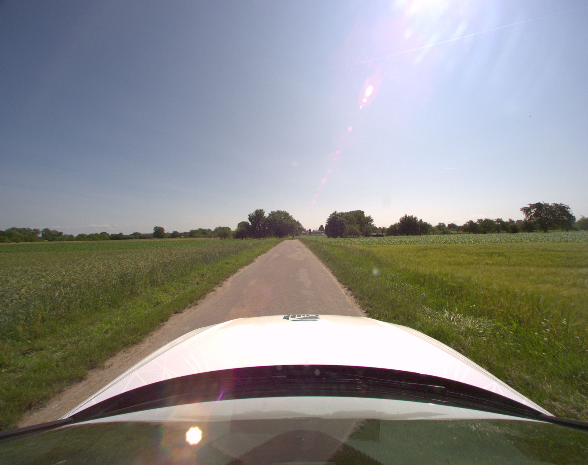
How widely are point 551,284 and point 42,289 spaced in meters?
11.2

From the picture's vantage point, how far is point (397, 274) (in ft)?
21.1

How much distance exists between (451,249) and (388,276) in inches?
445

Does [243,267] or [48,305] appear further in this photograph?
[243,267]

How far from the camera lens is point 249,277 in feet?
26.7

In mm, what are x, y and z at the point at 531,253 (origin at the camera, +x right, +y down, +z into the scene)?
(13646, 1305, 12867)

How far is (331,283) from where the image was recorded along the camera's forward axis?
6.68 meters

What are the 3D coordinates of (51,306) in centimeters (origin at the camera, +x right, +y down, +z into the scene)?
(-491, 147, 438)

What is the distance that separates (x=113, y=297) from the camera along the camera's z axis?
4.71 meters

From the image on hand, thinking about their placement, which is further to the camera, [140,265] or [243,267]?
[243,267]

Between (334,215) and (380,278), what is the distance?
74.7 metres

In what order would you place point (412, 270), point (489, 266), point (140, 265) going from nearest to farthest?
point (412, 270) → point (140, 265) → point (489, 266)

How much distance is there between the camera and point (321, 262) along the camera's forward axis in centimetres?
1122

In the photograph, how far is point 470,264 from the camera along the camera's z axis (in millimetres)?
10182

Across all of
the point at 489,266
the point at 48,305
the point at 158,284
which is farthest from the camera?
the point at 489,266

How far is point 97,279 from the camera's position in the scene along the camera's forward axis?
5.78 m

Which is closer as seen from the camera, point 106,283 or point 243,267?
point 106,283

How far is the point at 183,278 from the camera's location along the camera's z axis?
7426mm

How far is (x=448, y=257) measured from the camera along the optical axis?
493 inches

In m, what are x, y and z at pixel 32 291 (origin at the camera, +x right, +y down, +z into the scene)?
(-5.28, 1.18, 4.37)

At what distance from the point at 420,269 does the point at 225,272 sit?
6.80 m

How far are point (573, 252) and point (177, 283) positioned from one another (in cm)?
2115

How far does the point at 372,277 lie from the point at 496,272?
4.59m
